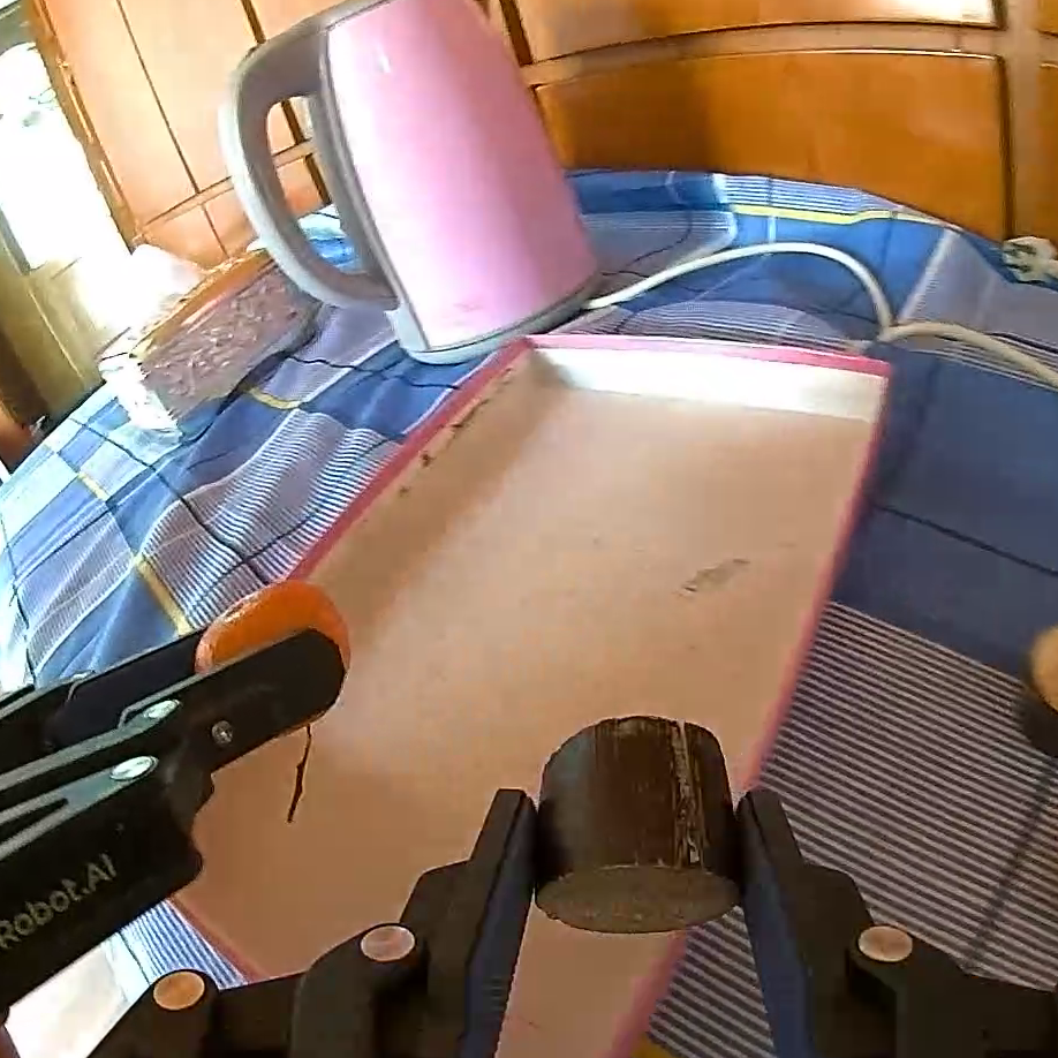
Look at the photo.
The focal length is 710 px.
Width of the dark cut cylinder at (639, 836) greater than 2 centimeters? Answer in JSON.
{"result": true}
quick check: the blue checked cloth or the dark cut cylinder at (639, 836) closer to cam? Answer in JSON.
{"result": "dark cut cylinder"}
